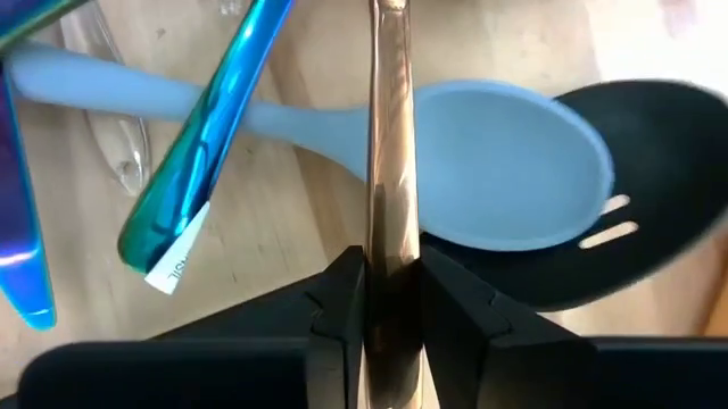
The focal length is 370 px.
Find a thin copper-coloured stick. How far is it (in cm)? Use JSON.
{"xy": [389, 124], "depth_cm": 9.5}
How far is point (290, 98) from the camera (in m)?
0.143
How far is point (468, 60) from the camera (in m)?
0.150
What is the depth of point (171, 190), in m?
0.104
